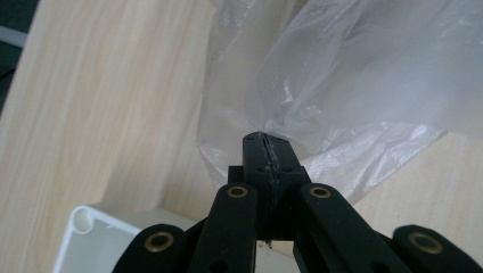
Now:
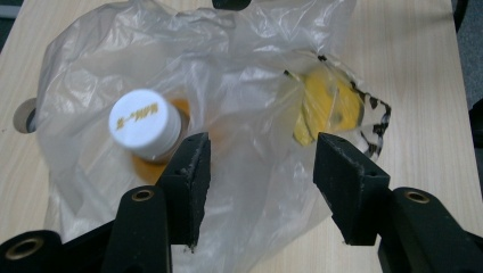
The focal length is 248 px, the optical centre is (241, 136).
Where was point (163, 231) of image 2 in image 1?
on the gripper
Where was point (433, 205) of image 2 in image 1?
on the gripper
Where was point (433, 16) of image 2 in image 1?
out of view
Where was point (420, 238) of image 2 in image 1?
on the gripper
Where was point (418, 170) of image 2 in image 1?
out of view
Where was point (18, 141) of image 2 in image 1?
out of view
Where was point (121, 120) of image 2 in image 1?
out of view
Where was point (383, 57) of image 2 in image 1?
out of view
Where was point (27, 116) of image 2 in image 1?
out of view
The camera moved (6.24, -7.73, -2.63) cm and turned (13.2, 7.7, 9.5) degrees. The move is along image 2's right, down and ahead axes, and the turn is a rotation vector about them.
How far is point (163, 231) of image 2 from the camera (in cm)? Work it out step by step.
In image 1: it moves with the camera, so can't triangulate
Estimated depth ≈ 5.5 cm
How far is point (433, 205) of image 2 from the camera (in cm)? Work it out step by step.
In image 1: it moves with the camera, so can't triangulate
Estimated depth ≈ 6.4 cm
